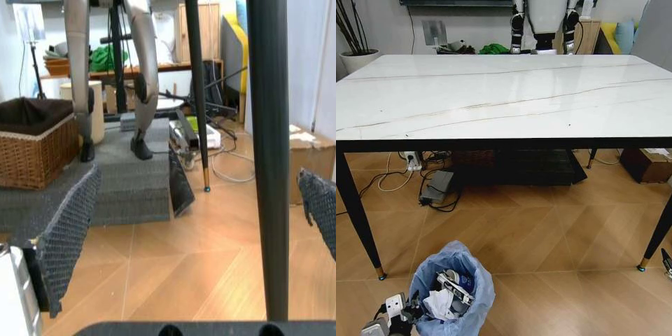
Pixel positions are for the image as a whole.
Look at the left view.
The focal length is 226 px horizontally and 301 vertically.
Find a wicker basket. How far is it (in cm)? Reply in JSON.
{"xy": [19, 140], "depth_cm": 90.1}
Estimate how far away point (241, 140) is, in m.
1.681
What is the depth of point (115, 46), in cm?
166.0
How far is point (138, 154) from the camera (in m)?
1.193
